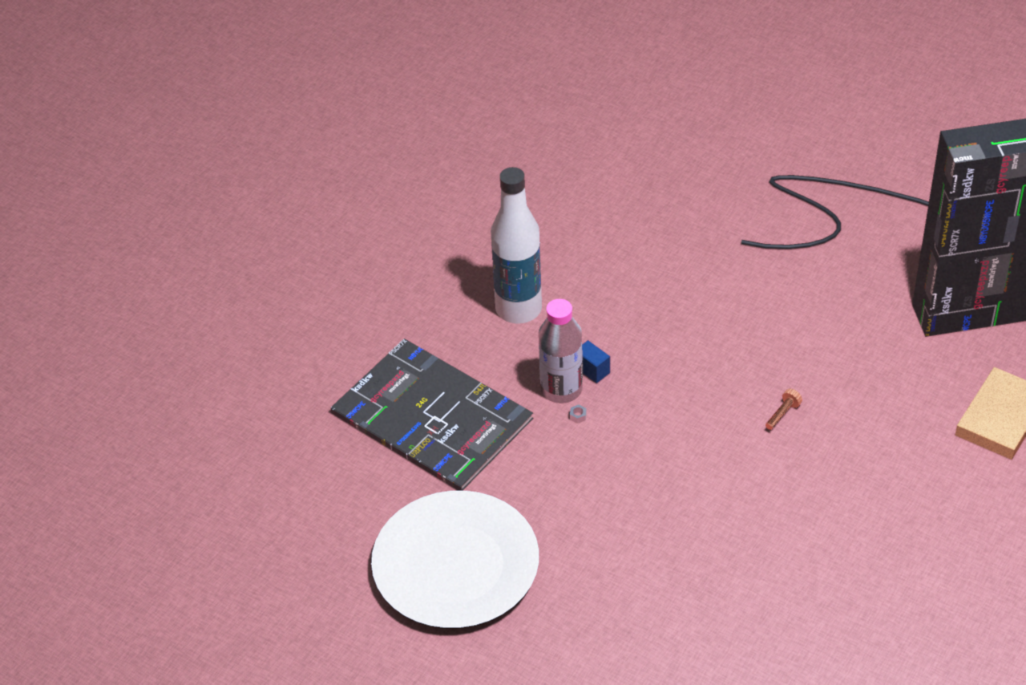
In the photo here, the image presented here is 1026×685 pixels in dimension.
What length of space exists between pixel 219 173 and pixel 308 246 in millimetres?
197

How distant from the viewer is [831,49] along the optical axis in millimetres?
2922

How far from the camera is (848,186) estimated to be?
2730mm

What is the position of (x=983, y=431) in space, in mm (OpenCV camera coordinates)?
(560, 107, 2417)

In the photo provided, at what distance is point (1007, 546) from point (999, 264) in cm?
35.9

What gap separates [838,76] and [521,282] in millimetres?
647

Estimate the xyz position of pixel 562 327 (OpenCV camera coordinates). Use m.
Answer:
(0.059, -0.018, 2.411)

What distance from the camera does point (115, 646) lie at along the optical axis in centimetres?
228.3

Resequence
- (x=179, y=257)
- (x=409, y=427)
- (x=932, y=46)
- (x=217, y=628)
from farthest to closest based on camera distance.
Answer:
(x=932, y=46), (x=179, y=257), (x=409, y=427), (x=217, y=628)

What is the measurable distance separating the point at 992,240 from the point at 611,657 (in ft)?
2.260

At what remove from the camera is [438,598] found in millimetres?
2305

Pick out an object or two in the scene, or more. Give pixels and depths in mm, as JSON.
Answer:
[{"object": "plate", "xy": [455, 558], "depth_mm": 2341}, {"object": "nut", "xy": [578, 410], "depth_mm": 2482}]

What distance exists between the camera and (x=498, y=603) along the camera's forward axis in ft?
7.502

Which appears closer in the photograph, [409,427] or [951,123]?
[409,427]

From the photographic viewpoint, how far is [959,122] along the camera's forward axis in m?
2.809

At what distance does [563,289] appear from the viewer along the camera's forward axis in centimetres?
262.4

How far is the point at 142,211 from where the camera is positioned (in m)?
2.750

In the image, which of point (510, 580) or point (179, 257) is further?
point (179, 257)
